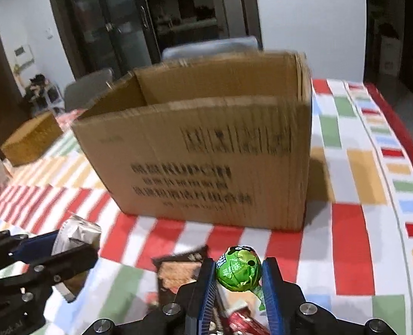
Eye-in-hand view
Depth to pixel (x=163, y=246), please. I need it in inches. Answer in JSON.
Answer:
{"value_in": 10.3}
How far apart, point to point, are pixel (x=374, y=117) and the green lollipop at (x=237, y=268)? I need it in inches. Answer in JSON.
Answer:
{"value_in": 17.5}
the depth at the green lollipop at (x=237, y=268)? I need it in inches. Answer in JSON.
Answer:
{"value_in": 4.2}
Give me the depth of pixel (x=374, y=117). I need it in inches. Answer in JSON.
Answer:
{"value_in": 14.9}
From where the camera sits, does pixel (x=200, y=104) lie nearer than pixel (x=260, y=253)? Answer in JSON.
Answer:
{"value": true}
